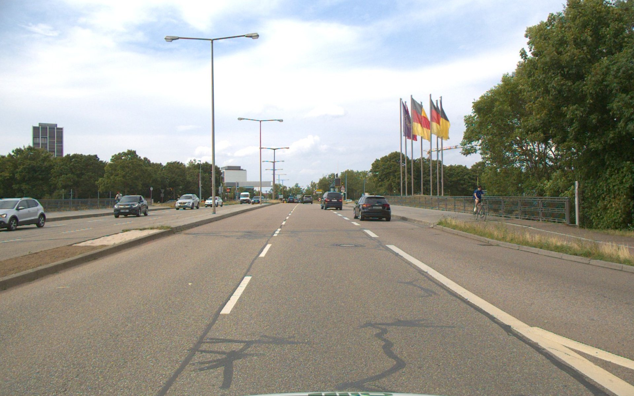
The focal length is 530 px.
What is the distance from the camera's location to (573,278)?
1023 cm

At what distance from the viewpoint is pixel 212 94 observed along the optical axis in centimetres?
3198

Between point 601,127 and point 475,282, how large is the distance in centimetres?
1217

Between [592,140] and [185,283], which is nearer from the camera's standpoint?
[185,283]

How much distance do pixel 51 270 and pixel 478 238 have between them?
1392cm

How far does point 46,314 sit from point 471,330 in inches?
201

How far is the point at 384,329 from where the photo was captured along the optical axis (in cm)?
608

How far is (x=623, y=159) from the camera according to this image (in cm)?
1839

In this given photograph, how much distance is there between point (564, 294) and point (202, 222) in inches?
711

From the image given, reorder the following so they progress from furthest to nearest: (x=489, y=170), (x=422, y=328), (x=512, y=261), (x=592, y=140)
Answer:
(x=489, y=170), (x=592, y=140), (x=512, y=261), (x=422, y=328)

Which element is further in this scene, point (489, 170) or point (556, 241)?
point (489, 170)

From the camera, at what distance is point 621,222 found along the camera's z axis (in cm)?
1925

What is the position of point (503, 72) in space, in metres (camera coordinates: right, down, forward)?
(8.60, -5.53, 25.24)

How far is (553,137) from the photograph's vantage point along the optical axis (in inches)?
778

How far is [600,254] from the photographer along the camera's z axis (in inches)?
519

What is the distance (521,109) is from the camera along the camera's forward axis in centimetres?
2558

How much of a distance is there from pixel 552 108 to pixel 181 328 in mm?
18750

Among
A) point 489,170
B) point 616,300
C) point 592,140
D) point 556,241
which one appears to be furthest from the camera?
point 489,170

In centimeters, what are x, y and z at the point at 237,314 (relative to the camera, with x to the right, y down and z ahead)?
(-109, 147, 687)

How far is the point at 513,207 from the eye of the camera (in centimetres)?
2687

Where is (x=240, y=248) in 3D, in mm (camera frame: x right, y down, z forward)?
(-2182, 1371, 14269)

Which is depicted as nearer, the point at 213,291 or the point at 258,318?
the point at 258,318

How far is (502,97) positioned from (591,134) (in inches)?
298
